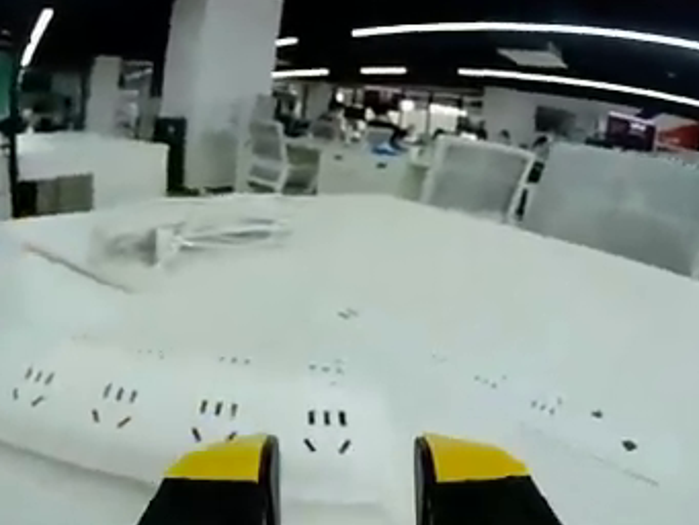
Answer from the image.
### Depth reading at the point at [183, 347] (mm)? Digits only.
266

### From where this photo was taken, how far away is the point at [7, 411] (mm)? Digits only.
145

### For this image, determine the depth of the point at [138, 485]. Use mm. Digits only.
150

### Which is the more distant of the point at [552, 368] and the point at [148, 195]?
point at [148, 195]

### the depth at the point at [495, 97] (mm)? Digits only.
4388

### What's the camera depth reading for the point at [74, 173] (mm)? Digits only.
1673

